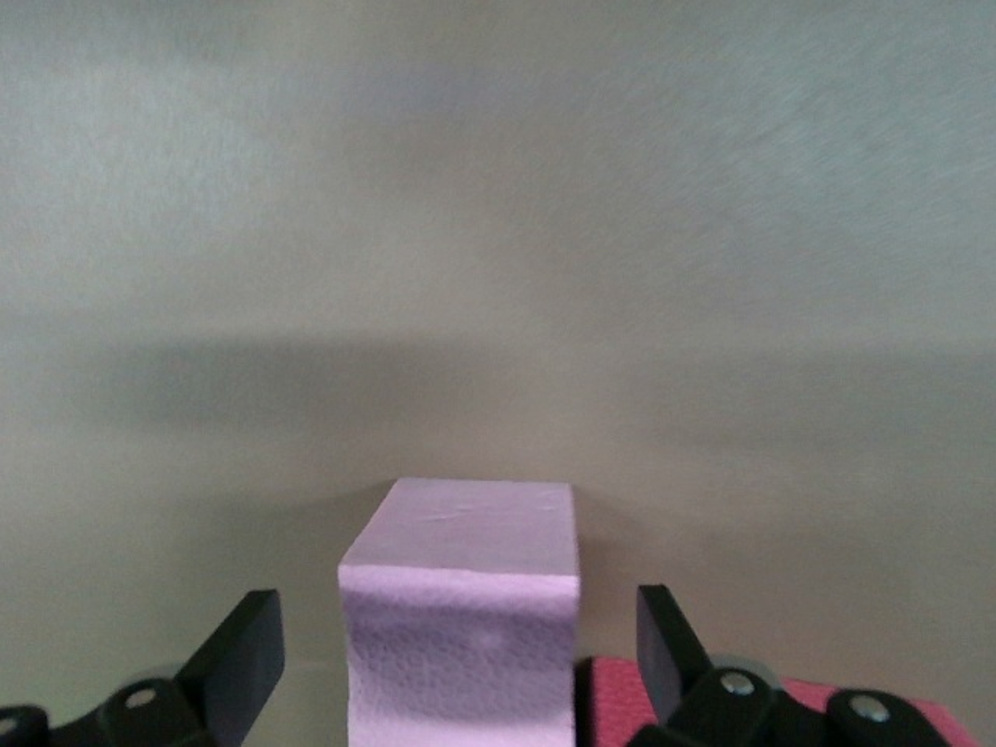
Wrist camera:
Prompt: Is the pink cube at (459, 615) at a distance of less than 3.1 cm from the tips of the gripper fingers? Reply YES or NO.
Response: YES

